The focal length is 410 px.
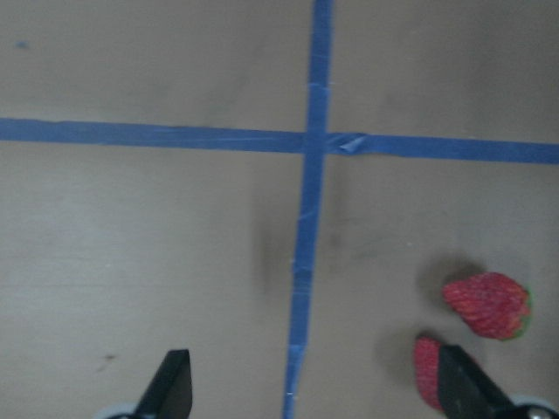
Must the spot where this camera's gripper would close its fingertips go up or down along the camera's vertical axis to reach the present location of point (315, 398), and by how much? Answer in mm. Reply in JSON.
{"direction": "down", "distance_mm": 41}

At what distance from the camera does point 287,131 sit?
0.191m

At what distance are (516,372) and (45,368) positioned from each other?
0.245m

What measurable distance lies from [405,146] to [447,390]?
10.9 cm

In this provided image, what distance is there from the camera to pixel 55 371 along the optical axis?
0.664 ft

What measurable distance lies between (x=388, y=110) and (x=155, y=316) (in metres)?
0.151

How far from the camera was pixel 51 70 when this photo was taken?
18.1 centimetres

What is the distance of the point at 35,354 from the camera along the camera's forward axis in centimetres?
20.0

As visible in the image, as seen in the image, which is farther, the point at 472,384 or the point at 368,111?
the point at 368,111

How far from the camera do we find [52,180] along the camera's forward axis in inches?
7.41

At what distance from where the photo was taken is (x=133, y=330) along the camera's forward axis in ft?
0.661

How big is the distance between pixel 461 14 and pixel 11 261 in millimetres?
241

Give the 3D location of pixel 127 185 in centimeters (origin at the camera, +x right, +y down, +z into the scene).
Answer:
(-7.2, -1.2, 19.0)

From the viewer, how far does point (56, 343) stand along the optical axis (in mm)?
200

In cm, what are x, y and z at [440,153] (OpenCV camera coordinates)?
(7.7, -2.8, 19.6)

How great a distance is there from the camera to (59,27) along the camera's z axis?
0.585ft

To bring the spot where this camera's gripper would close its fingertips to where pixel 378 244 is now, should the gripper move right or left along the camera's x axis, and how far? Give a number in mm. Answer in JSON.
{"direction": "right", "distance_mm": 36}

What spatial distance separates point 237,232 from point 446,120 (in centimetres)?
11.4

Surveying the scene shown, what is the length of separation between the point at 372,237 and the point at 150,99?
4.88 inches

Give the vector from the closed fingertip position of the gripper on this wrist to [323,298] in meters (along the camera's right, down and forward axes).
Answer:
(0.009, -0.013, 0.044)

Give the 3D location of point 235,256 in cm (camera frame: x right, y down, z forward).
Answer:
(-2.2, 2.2, 19.8)

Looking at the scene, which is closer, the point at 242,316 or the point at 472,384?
the point at 472,384

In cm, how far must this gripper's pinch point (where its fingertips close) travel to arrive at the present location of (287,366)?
5.4

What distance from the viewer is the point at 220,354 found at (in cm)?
20.6
